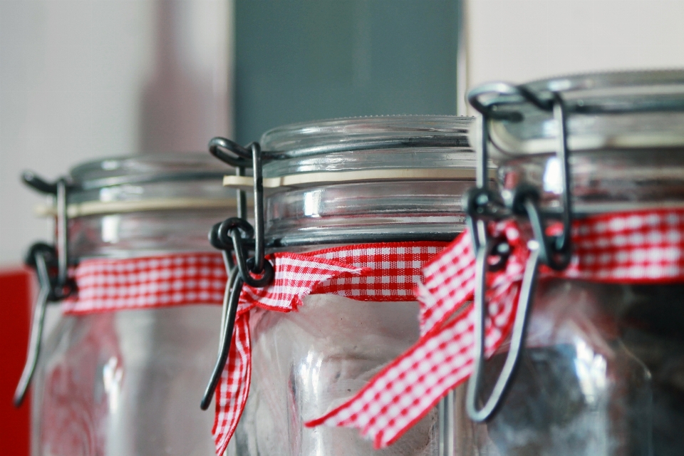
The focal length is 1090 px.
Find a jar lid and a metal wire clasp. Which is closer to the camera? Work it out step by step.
Jar lid: pixel (365, 152), depth ≈ 33.7 cm
Metal wire clasp: pixel (489, 248), depth ≈ 28.1 cm
Comparison: 28.1 < 33.7
Closer: metal wire clasp
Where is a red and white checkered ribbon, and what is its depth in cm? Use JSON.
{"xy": [147, 282], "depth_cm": 39.8}
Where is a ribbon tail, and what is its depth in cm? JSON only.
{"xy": [421, 375], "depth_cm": 28.9}
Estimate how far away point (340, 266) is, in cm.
31.9
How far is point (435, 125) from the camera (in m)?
0.333
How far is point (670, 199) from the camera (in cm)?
27.3
